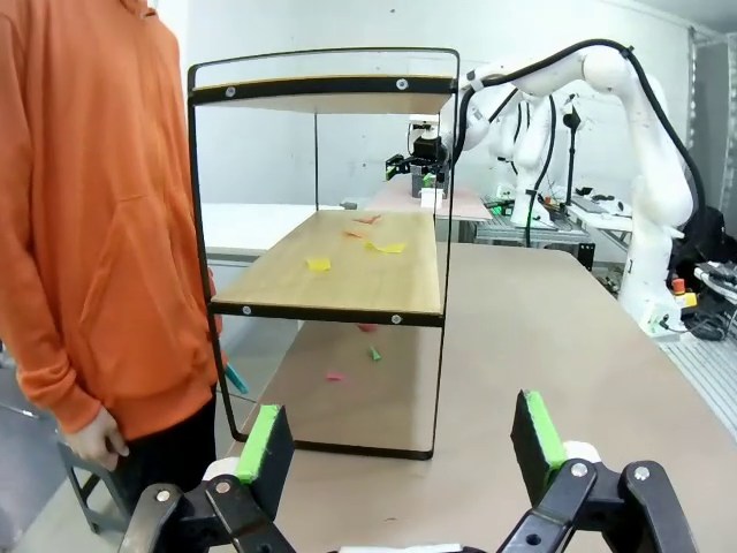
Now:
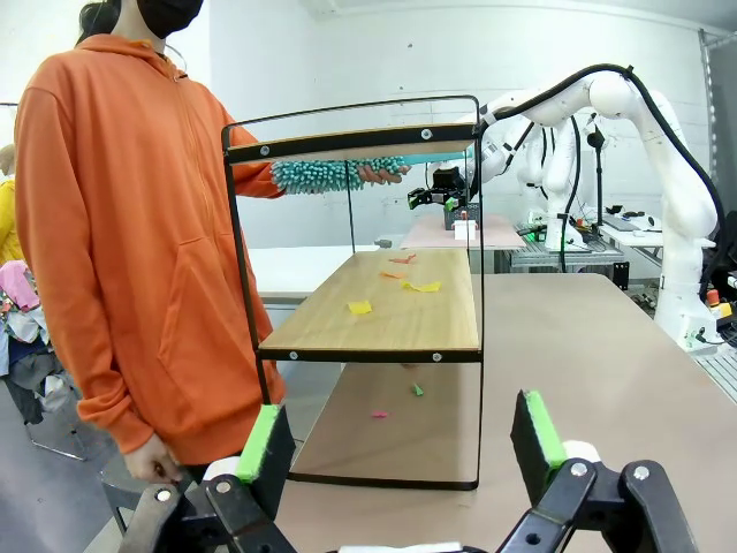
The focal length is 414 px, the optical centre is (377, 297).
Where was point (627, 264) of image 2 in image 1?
[592, 245]
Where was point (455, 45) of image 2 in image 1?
[438, 14]
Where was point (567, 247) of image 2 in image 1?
[533, 223]
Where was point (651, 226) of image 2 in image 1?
[620, 211]
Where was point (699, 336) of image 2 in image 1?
[662, 323]
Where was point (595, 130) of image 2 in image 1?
[572, 111]
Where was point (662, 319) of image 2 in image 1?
[626, 303]
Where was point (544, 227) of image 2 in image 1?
[511, 202]
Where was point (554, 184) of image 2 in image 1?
[525, 161]
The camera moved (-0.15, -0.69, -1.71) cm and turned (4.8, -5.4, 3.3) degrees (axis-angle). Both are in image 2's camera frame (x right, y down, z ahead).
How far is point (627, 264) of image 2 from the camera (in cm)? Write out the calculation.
In image 1: (592, 245)
Lens distortion: too large to triangulate
Depth ≈ 182.2 cm
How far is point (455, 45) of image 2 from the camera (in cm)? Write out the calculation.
In image 1: (438, 14)
Lens distortion: too large to triangulate
Depth ≈ 301.4 cm
